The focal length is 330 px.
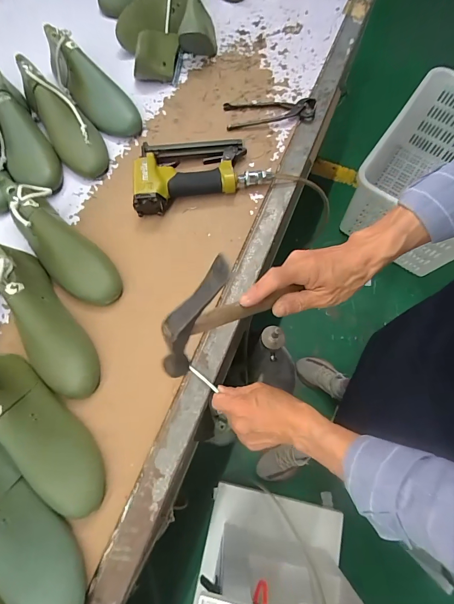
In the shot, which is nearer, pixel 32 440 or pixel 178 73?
pixel 32 440

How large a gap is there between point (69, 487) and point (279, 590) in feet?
1.931

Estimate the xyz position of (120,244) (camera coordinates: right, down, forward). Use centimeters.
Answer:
(-17.3, -9.4, 53.4)

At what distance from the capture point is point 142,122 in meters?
0.604

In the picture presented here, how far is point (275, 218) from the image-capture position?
0.548m

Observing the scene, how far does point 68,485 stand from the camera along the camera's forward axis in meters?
0.408

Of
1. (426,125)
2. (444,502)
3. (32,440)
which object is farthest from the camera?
(426,125)

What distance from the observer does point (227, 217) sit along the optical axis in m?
0.555

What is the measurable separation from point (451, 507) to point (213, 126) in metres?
0.631

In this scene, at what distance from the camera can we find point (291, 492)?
108.5 cm

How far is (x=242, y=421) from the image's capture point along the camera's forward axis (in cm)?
42.3

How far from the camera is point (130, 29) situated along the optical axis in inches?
27.79

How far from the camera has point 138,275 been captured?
52.2 cm

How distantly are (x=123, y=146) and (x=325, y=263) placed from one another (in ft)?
1.508

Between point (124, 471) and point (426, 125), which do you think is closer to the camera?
point (124, 471)

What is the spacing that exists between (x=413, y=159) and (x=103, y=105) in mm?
1384

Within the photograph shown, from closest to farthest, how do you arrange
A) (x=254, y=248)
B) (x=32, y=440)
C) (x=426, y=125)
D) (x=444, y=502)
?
(x=444, y=502)
(x=32, y=440)
(x=254, y=248)
(x=426, y=125)

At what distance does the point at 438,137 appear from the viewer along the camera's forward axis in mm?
1405

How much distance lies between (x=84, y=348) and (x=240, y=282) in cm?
25.1

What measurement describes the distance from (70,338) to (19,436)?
0.134 metres

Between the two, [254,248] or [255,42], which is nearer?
[254,248]

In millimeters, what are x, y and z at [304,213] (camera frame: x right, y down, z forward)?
(316, -361, 1332)

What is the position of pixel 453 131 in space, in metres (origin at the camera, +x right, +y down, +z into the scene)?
(0.938, -0.709, 1.361)
